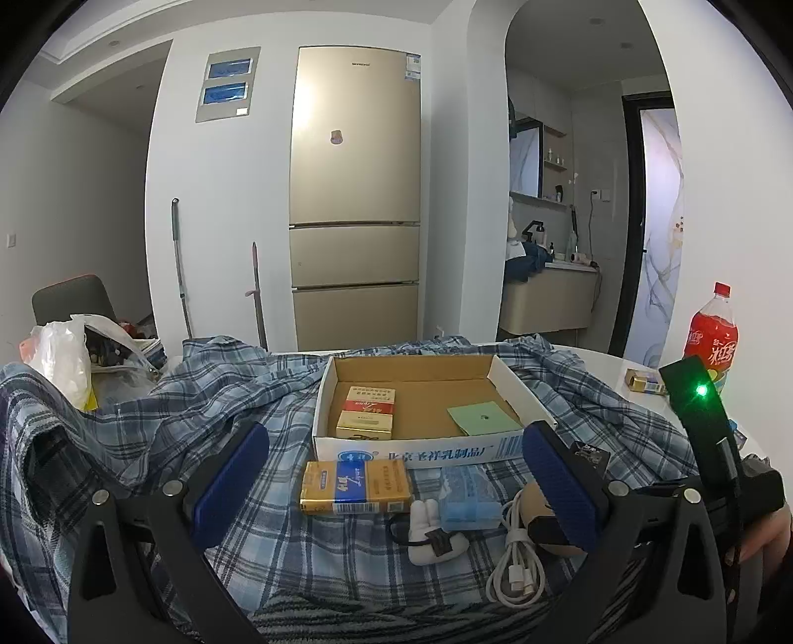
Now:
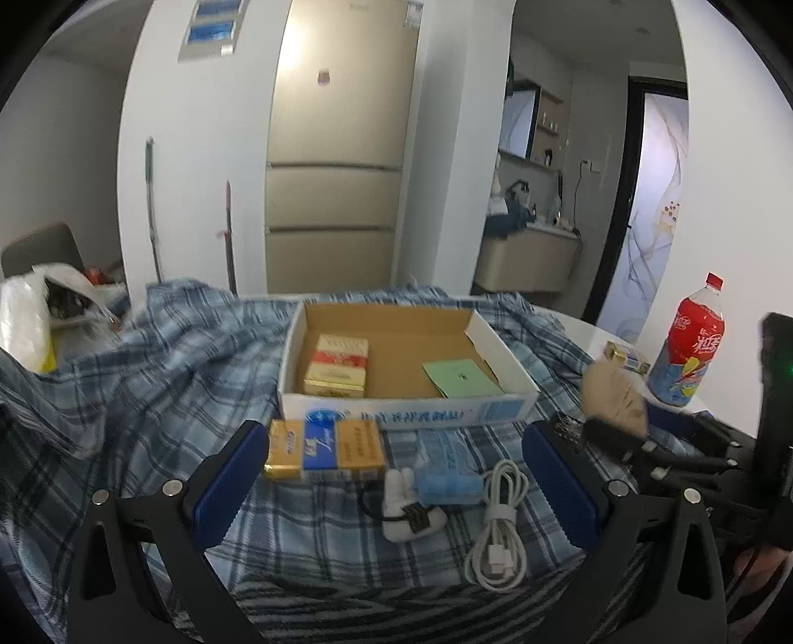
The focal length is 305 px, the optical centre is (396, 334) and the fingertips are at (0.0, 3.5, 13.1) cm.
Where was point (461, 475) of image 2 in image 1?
[479, 502]
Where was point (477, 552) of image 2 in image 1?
[497, 572]
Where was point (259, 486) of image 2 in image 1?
[294, 518]
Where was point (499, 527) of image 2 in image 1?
[519, 549]
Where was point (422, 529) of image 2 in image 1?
[444, 553]
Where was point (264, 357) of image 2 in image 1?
[298, 407]
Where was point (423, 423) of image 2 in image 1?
[447, 460]
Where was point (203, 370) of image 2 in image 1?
[240, 418]
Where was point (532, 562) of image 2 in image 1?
[552, 580]
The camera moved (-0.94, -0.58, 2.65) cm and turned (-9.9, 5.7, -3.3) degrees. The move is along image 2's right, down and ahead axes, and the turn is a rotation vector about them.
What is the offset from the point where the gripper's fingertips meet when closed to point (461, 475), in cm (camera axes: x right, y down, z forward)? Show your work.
Same point in image 1: (479, 502)
Lens distortion: too large to triangulate
Depth by eye ≈ 17.8 cm
Right of the camera ≈ 4.1 cm
Down from the camera ≈ 9.1 cm
From the fingertips = (right, down, depth) - fingertips = (4.1, 9.1, 17.8) - (0.0, 3.5, 13.1) = (4.1, 5.6, 4.7) cm
Would closing now pinch that exact spot? no
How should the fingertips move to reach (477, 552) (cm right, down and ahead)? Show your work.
Same point in image 1: (497, 572)
Lens distortion: too large to triangulate
Depth by eye ≈ 15.8 cm
Right of the camera ≈ 5.3 cm
Down from the camera ≈ 14.3 cm
From the fingertips = (right, down, depth) - fingertips = (5.3, 14.3, 15.8) - (0.0, 3.5, 13.1) = (5.3, 10.8, 2.7) cm
Would closing now pinch that exact spot? no
